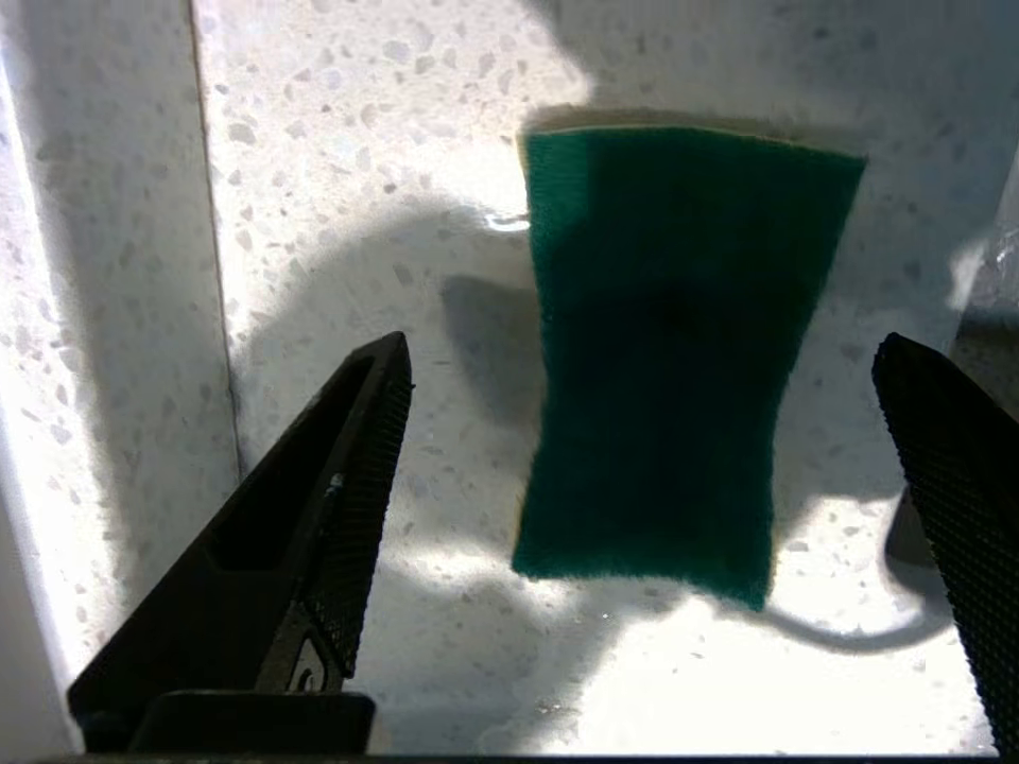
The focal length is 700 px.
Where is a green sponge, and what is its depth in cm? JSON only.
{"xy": [666, 360], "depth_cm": 13.4}
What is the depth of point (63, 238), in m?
0.108
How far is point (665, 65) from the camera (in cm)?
12.5
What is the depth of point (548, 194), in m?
0.119
